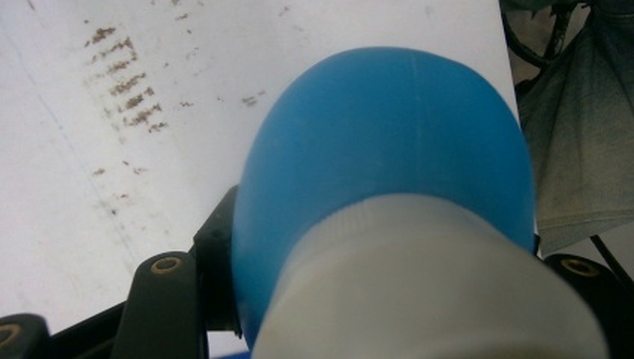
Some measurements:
1. What distance is the surface at [99, 281] from the camera at?
26.4 centimetres
2. How far back is the surface at [127, 136] relative to the surface at [181, 284], as seen by the camera?
15.2 centimetres
3. How far off is the surface at [99, 281] from the surface at [612, 219]?
49.3 centimetres
4. Quick check: how far is the surface at [609, 171] from the surface at [127, 136]?
43.6 centimetres
5. Tell me how far it is between the surface at [45, 66] and the surface at [174, 109].
9.1 centimetres
